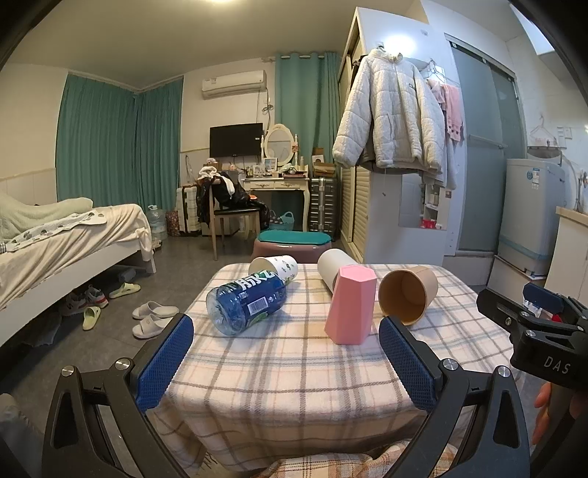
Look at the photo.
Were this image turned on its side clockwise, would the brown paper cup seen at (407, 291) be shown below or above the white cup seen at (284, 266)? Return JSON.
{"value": "below"}

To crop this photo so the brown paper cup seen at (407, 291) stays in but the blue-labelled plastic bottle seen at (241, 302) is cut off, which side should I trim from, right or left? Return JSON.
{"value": "left"}

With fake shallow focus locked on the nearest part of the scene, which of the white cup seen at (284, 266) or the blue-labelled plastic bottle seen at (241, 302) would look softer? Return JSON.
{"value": "the white cup"}

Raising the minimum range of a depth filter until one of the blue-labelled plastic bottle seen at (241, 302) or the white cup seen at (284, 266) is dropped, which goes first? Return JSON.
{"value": "the blue-labelled plastic bottle"}

